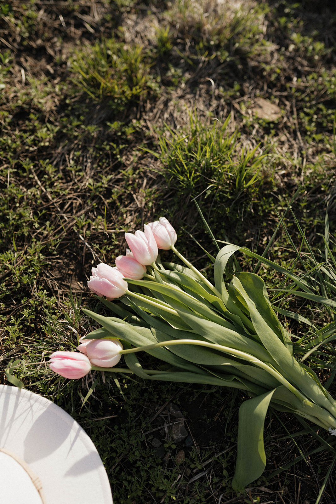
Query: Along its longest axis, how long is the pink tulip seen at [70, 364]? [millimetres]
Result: about 53 mm
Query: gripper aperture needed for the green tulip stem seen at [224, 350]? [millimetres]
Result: about 8 mm
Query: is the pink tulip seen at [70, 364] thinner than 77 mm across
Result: yes
